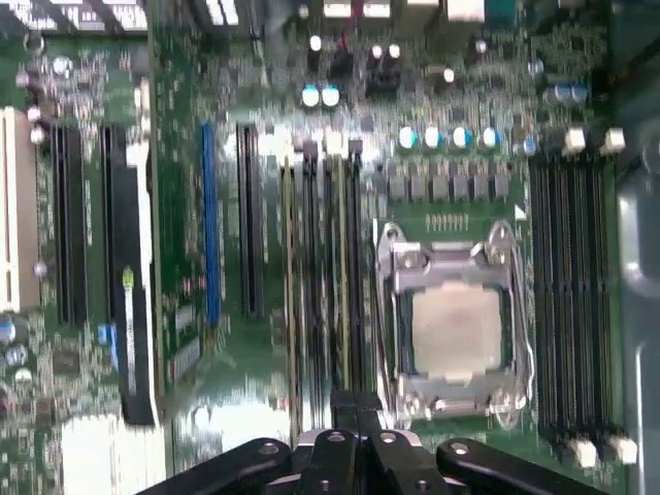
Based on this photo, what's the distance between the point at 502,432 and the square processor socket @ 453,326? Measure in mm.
Approx. 62 mm

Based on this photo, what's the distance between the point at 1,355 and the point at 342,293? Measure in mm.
Approx. 158 mm

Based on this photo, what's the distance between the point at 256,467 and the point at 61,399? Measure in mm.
Approx. 139 mm

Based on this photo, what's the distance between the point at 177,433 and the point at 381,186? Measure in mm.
Approx. 152 mm

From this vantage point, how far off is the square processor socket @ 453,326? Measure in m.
Approx. 0.194 m

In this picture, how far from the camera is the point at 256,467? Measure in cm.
Approx. 9.7 cm

